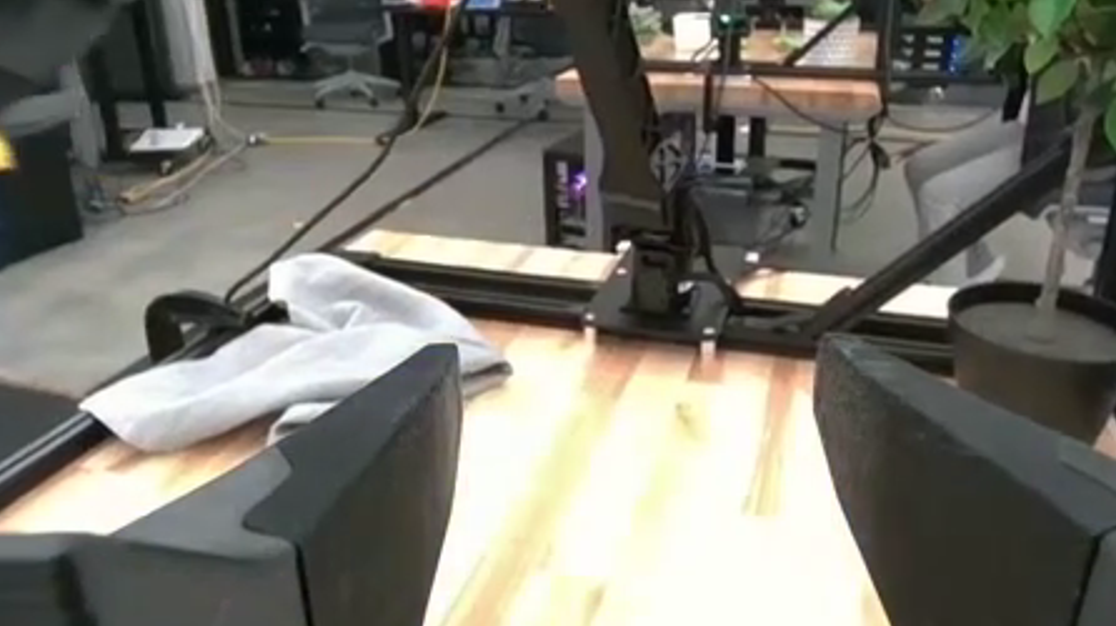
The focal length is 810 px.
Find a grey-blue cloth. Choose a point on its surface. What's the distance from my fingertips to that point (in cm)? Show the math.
Where the fingertips would meet: pixel (634, 375), depth: about 11.0 cm
Grey-blue cloth: pixel (291, 366), depth: about 63.4 cm
Forward = object depth - fingertip depth = 63.4 - 11.0 = 52.4 cm
Right of the fingertips: about -21.9 cm
Down from the fingertips: about 8.5 cm
Total distance = sqrt(forward^2 + right^2 + down^2) = sqrt(52.4^2 + (-21.9)^2 + 8.5^2) = 57.4 cm
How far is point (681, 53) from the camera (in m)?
2.22
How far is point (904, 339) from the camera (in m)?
0.70
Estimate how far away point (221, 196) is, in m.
4.04
